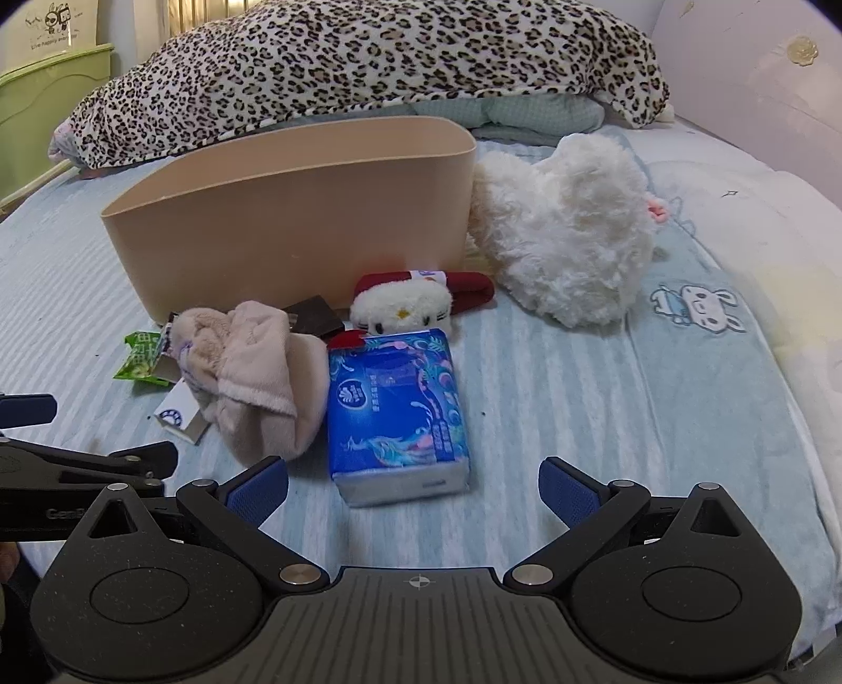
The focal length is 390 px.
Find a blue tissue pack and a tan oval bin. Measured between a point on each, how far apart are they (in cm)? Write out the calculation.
Blue tissue pack: pixel (395, 411), depth ≈ 19.8 cm
Tan oval bin: pixel (295, 211), depth ≈ 22.1 cm
Offset across the image ≈ 13.5 cm
Depth offset = 22.1 - 19.8 = 2.3 cm
Straight-line distance = √(offset across the image² + depth offset²) = √(13.5² + 2.3²) = 13.7 cm
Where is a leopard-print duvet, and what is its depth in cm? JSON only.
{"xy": [369, 69], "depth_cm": 57.2}
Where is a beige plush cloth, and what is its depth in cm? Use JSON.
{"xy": [253, 374], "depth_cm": 17.0}
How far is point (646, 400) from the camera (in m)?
0.24
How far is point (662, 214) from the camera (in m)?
0.32
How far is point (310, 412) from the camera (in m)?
0.19
